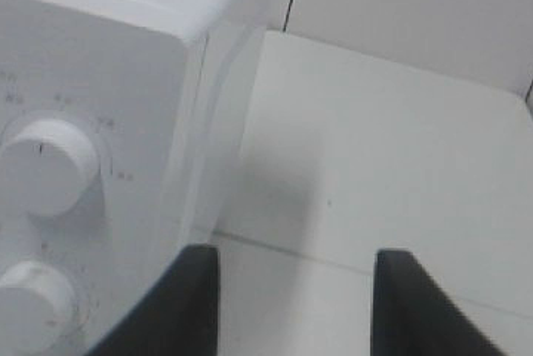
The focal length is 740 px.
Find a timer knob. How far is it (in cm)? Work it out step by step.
Position in the image: (46, 166)
Opposite edges: (14, 133), (79, 198)
Span in pixels = sqrt((79 - 14)**2 + (198 - 133)**2) = 92 px
True span ~ 3.6 cm
Distance from the camera = focal length * true span / span in pixels = 740 * 3.6 / 92 = 29.0 cm
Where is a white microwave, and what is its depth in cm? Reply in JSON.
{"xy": [43, 37], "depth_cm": 28.6}
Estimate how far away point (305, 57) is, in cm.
99.1
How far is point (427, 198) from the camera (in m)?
0.698
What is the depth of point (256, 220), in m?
0.616
